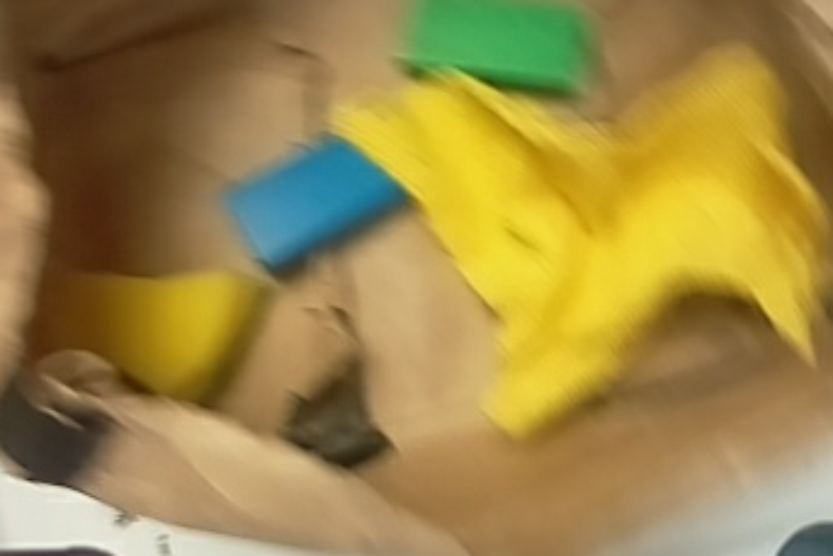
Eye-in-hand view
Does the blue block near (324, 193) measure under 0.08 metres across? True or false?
True.
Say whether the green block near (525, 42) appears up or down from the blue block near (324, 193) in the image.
Up.
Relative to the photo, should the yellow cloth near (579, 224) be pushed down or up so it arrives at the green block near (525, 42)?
Up.
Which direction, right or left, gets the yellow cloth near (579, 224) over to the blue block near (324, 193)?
Left.
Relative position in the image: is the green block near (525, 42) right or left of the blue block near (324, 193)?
Right.
